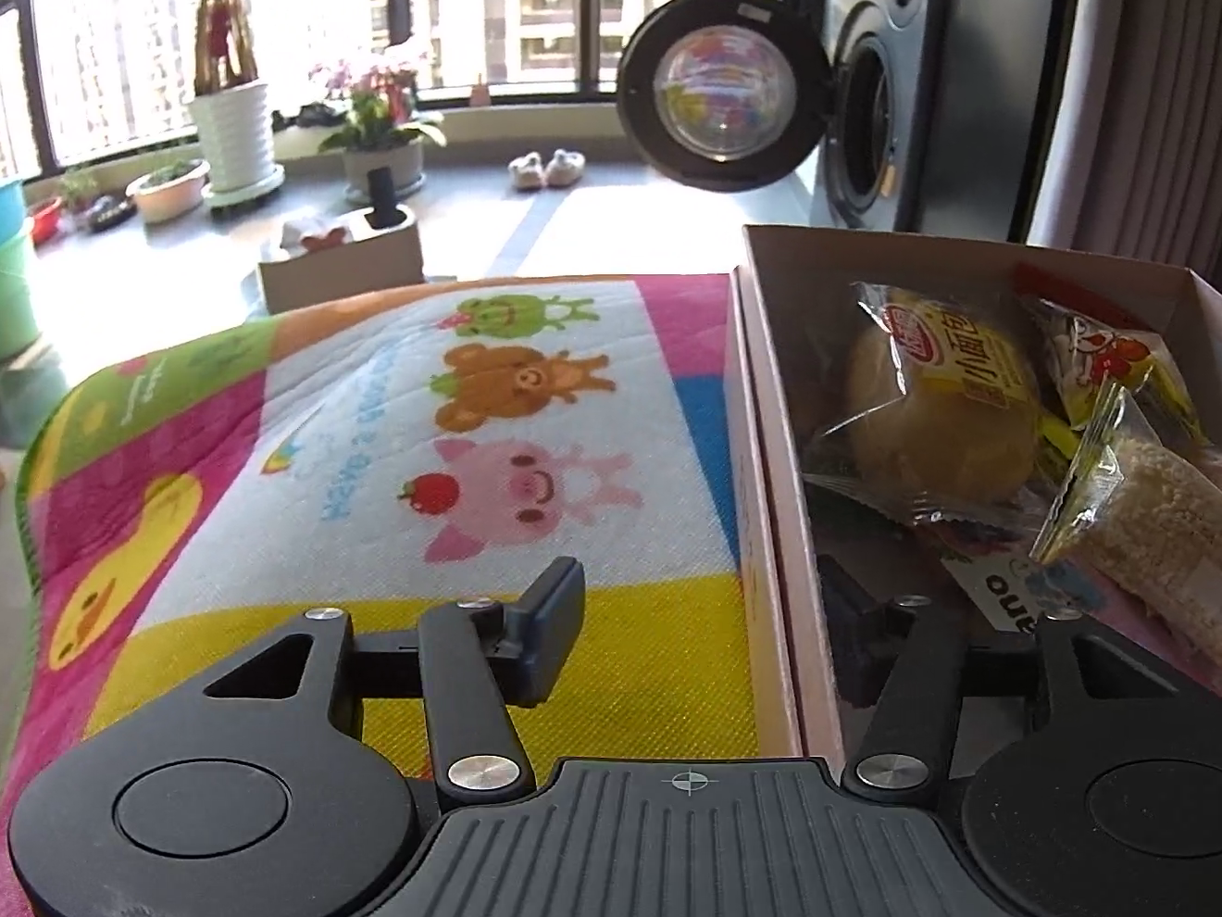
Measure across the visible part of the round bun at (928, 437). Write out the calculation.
Real size ≈ 3.3 cm
Edge pixels: (899, 498), (953, 388)
Size in the image = √((953 − 899)² + (498 − 388)²) = 123 px
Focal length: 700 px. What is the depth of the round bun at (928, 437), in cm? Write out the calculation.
Depth = focal length × real size / size in the image = 700 × 3.3 / 123 = 18.8 cm
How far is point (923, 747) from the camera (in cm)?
6.4
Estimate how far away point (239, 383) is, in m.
0.320
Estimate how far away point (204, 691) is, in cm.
6.4
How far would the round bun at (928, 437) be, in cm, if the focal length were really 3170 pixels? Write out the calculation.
Depth = focal length × real size / size in the image = 3170 × 3.3 / 123 = 85.0 cm
